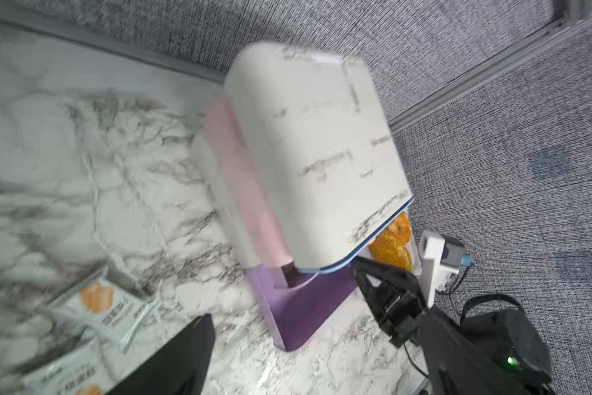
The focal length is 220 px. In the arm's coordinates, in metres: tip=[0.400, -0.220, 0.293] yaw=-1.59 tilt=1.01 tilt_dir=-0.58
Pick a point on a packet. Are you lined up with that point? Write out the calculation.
Packet: pixel (106, 302)
Where the gripper would land, going straight down: (180, 297)
Error right in the image ≈ -0.075 m
Error up in the image ≈ -0.001 m
Image right, in the arm's axes = (cos(yaw), sin(yaw)) = (cos(-1.59), sin(-1.59)) = (-0.019, -1.000)
Image up, in the arm's axes = (-sin(yaw), cos(yaw)) = (1.000, -0.019)
Move = error right * image right + error up * image up = -0.075 * (-0.019, -1.000) + (-0.001) * (1.000, -0.019) = (0.000, 0.075) m
Goal = tip + move = (0.400, -0.220) + (0.000, 0.075) = (0.400, -0.145) m
Distance to move = sqrt(0.000^2 + 0.075^2) = 0.075 m
Lined up (within 0.02 m)? 0.075 >= 0.02, so no
